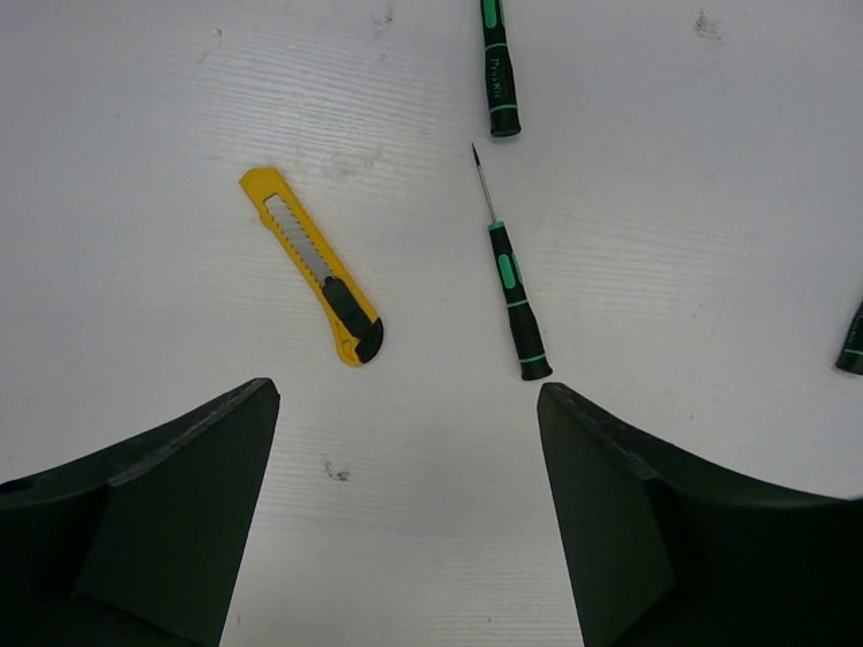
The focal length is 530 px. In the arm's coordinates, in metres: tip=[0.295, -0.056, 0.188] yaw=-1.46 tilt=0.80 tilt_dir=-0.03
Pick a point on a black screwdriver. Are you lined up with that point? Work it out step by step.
Black screwdriver: pixel (511, 279)
Spot straight below the gripper: (380, 335)
Offset right in the picture: about 0.077 m
Offset up in the picture: about 0.033 m
Picture right, in the arm's axes = (cos(yaw), sin(yaw)) = (cos(-1.46), sin(-1.46)) = (0.111, -0.994)
Picture up, in the arm's axes = (-sin(yaw), cos(yaw)) = (0.994, 0.111)
Move = offset right * picture right + offset up * picture up = 0.077 * (0.111, -0.994) + 0.033 * (0.994, 0.111) = (0.041, -0.073) m
New position = tip + move = (0.295, -0.056) + (0.041, -0.073) = (0.336, -0.129) m
Distance to move = sqrt(0.041^2 + (-0.073)^2) = 0.084 m
Lined up (within 0.02 m)? 0.084 >= 0.02, so no
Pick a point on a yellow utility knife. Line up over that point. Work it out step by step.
Yellow utility knife: pixel (313, 264)
Spot straight below the gripper: (380, 335)
Offset right in the picture: about -0.039 m
Offset up in the picture: about 0.042 m
Picture right, in the arm's axes = (cos(yaw), sin(yaw)) = (cos(-1.46), sin(-1.46)) = (0.111, -0.994)
Picture up, in the arm's axes = (-sin(yaw), cos(yaw)) = (0.994, 0.111)
Move = offset right * picture right + offset up * picture up = -0.039 * (0.111, -0.994) + 0.042 * (0.994, 0.111) = (0.037, 0.043) m
New position = tip + move = (0.295, -0.056) + (0.037, 0.043) = (0.332, -0.013) m
Distance to move = sqrt(0.037^2 + 0.043^2) = 0.057 m
Lined up already (within 0.02 m)? 0.057 >= 0.02, so no
